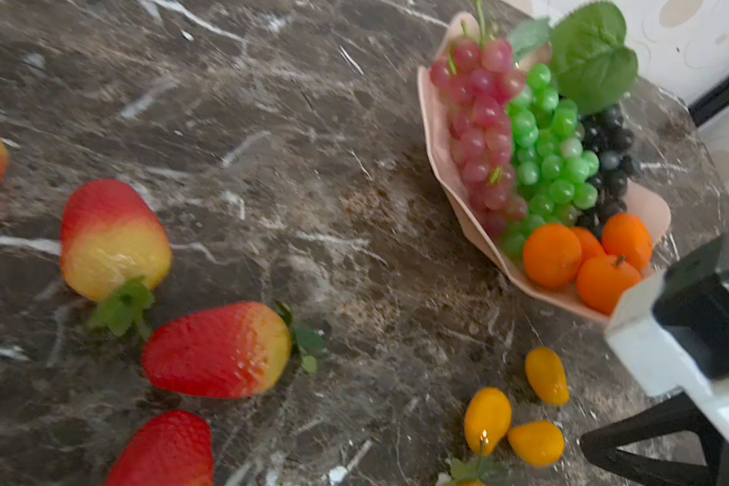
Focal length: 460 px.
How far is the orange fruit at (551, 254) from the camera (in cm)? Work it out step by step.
Physical span ≈ 4.0 cm
Endpoints: (526, 242), (578, 268)
Apparent span = √((578 − 526)² + (268 − 242)²) = 58 px
Depth = focal length × physical span ÷ apparent span = 460 × 4.0 ÷ 58 = 31.7 cm
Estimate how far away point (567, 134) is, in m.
0.364
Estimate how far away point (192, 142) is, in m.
0.265
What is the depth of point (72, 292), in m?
0.205
